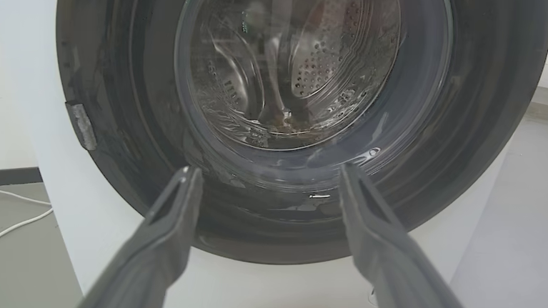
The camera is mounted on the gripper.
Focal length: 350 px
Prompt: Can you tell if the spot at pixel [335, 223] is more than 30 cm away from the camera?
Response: Yes

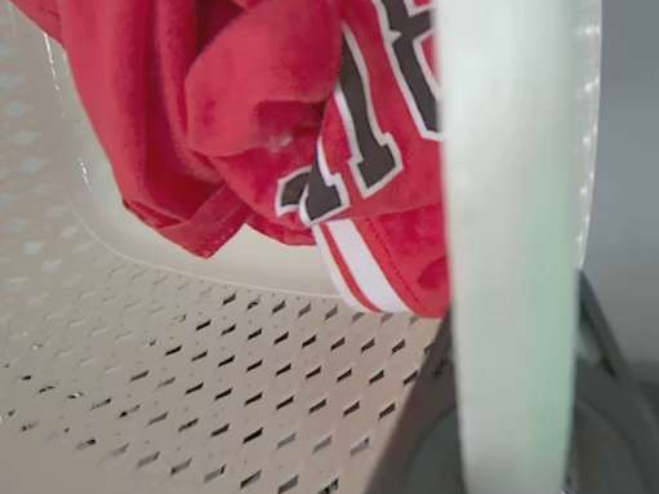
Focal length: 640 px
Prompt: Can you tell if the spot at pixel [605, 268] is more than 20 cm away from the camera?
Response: Yes

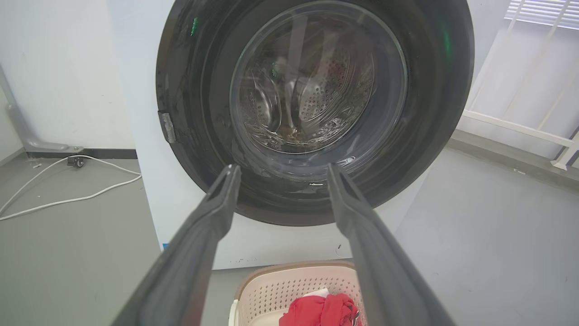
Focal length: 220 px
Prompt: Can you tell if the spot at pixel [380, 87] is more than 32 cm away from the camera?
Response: Yes

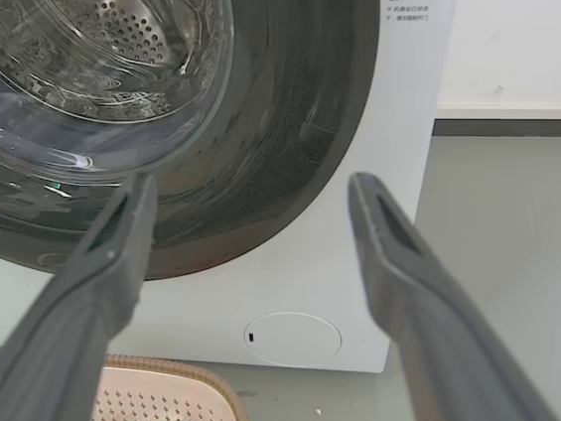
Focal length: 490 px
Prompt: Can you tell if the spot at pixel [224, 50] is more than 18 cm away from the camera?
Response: Yes

